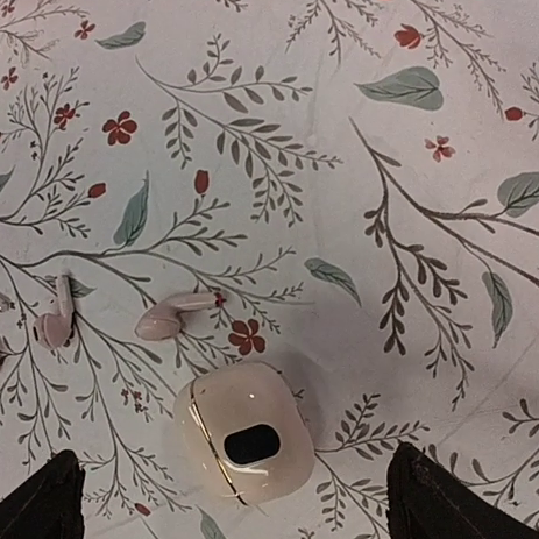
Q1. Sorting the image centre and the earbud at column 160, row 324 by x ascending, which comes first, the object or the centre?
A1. the object

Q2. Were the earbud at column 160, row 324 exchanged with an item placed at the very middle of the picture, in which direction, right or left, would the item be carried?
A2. left

